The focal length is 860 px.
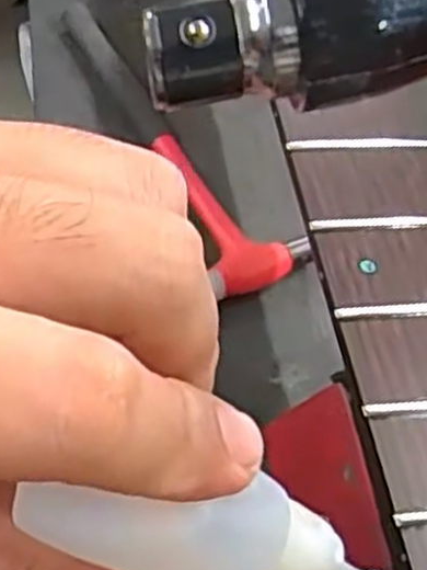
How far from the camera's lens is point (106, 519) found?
150 millimetres

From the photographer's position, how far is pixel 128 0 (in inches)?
17.63

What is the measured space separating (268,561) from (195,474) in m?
0.030

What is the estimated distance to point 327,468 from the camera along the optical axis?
0.766ft

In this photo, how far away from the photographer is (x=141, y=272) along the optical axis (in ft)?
0.449

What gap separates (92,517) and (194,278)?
0.045 meters

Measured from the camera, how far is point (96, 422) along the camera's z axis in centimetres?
12.1

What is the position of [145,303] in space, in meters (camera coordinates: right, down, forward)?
(-0.011, 0.003, 0.139)

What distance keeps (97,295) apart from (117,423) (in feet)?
0.076

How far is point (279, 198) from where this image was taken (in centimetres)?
37.3

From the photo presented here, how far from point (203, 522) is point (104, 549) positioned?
0.018m

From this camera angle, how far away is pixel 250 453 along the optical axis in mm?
163

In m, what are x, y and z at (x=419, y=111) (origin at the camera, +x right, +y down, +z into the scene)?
(0.100, -0.085, 0.423)

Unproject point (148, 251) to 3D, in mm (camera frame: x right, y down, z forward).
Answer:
(-11, -5, 137)

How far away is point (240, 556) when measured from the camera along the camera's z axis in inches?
6.40

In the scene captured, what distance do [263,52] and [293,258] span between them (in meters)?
0.273

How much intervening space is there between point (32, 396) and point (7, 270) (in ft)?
0.075

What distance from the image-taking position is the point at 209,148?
38.7cm
